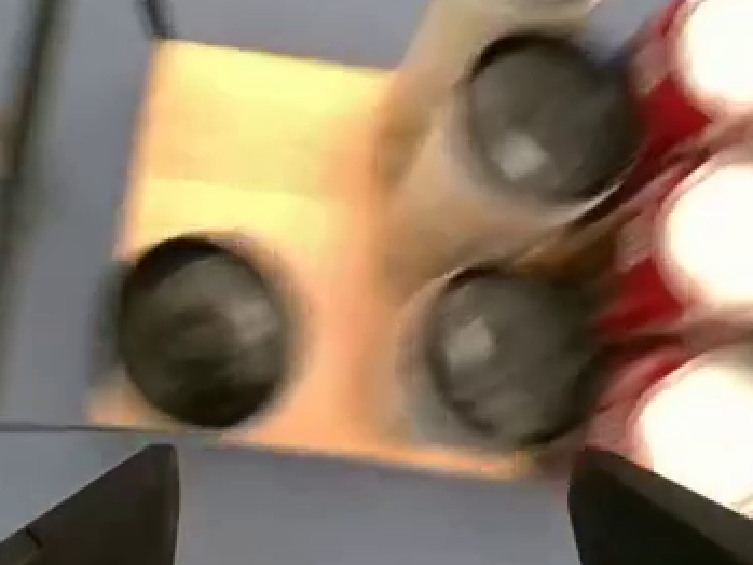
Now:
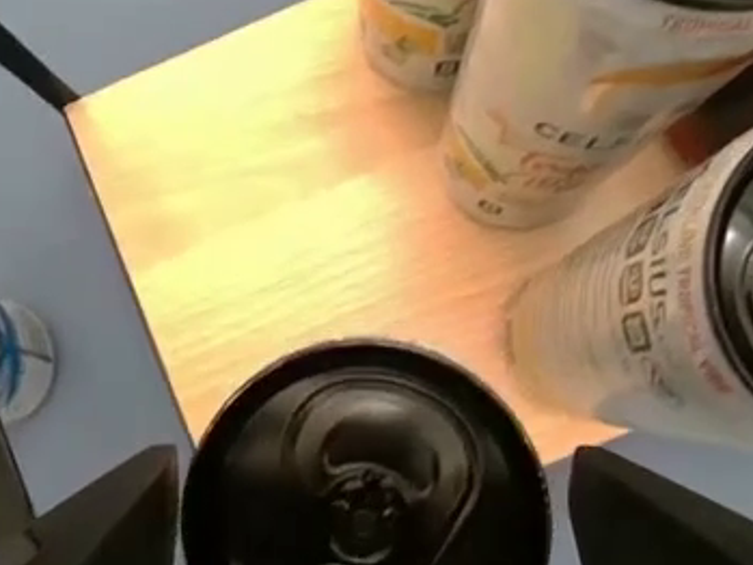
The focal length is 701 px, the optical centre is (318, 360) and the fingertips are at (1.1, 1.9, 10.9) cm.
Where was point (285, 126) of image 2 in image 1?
[296, 140]
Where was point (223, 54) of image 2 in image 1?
[283, 71]
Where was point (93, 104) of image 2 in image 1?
[180, 49]
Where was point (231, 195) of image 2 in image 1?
[237, 162]
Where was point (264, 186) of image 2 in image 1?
[264, 169]
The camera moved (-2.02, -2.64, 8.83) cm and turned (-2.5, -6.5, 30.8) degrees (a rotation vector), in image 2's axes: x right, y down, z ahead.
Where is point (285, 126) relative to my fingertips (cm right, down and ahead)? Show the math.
Same point in image 1: (296, 140)
Lens distortion: small
Corrected for the turn = (296, 140) rotated by (2.5, 6.5, -30.8) degrees = (253, 131)
Parallax in x = 253 - 285 = -32 px
Pixels from centre = 253 - 318 = -65 px
Depth = (focal length × move right - pixels from centre × move ahead) / parallax = (701 × (-2.02) - (-65) × 8.83) / (-32) = (-1416.02 - (-573.95)) / (-32) = -842.07 / (-32) = 26.3 cm
Right of the camera = (x - centre x) × depth / focal length = (285 - 318) × 26.3 / 701 = -1.2 cm
Down from the camera = (y - centre y) × depth / focal length = (126 - 360) × 26.3 / 701 = -8.8 cm
Offset = (right, down, depth) - fingertips = (-1.2, -8.8, 26.3) - (1.1, 1.9, 10.9) = (-2.3, -10.7, 15.4) cm
Between the fingers? no
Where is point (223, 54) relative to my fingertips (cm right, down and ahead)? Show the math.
Same point in image 1: (283, 71)
Lens distortion: small
Corrected for the turn = (283, 71) rotated by (2.5, 6.5, -30.8) degrees = (207, 78)
Parallax in y = 78 - 54 = 24 px
Pixels from centre = 78 - 360 = -282 px
Depth = (focal length × move down - pixels from centre × move ahead) / parallax = (701 × (-2.64) - (-282) × 8.83) / 24 = (-1850.64 - (-2490.06)) / 24 = 639.42 / 24 = 26.6 cm
Right of the camera = (x - centre x) × depth / focal length = (223 - 318) × 26.6 / 701 = -3.6 cm
Down from the camera = (y - centre y) × depth / focal length = (54 - 360) × 26.6 / 701 = -11.6 cm
Offset = (right, down, depth) - fingertips = (-3.6, -11.6, 26.6) - (1.1, 1.9, 10.9) = (-4.7, -13.5, 15.7) cm
Between the fingers? no
